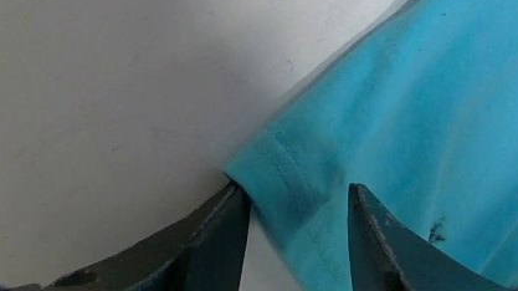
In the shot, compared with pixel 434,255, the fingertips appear higher.
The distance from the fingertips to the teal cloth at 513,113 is 11.5 cm.
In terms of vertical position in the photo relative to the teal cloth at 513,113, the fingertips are further down.
